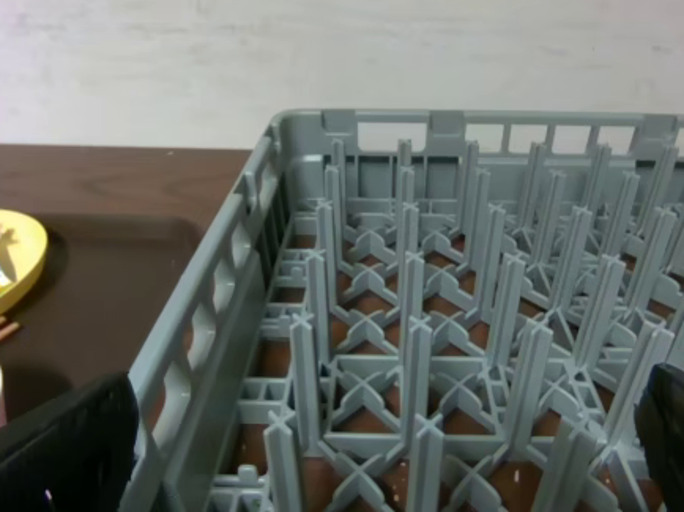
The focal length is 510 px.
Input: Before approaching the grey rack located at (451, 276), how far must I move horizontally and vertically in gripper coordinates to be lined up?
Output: 5.1 cm to the right, 11.5 cm down
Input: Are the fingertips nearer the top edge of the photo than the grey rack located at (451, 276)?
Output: no
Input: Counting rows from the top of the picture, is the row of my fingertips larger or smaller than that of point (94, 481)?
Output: smaller
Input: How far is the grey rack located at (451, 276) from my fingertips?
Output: ~27.8 cm
